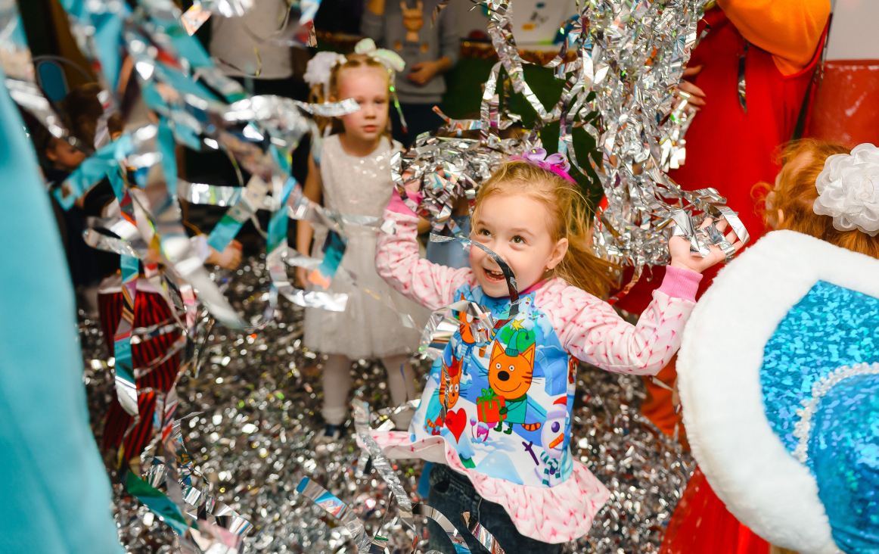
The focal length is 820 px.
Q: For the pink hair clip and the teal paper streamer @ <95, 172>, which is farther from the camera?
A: the pink hair clip
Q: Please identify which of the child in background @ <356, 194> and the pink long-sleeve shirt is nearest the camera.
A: the pink long-sleeve shirt
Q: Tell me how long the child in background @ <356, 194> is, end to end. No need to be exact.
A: ~0.9m
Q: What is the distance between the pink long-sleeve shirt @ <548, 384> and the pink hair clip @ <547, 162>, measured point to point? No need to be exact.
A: ~0.4m
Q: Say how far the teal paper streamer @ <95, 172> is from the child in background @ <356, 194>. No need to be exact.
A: ~1.1m
